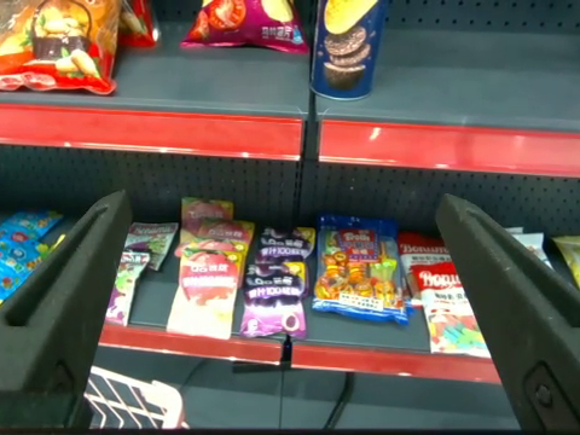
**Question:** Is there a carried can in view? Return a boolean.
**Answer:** False

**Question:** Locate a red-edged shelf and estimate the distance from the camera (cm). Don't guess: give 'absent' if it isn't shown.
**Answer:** [88, 121], 38.3 centimetres

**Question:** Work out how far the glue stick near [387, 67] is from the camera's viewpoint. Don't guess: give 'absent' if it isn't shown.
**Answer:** absent

